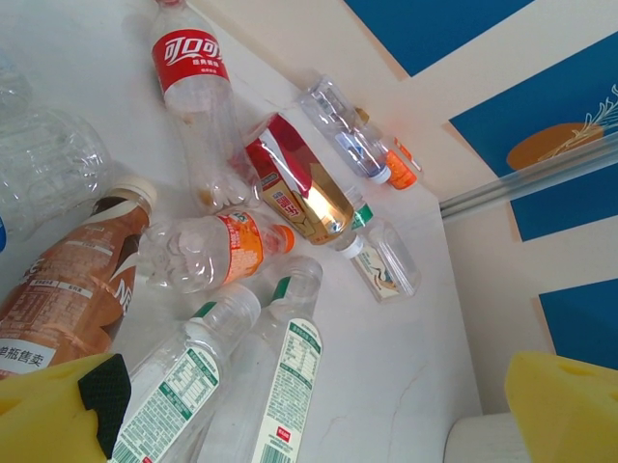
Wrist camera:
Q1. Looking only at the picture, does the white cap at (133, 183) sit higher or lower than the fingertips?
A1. Higher.

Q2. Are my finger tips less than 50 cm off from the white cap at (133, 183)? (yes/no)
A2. Yes.

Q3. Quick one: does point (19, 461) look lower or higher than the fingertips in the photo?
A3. Lower.

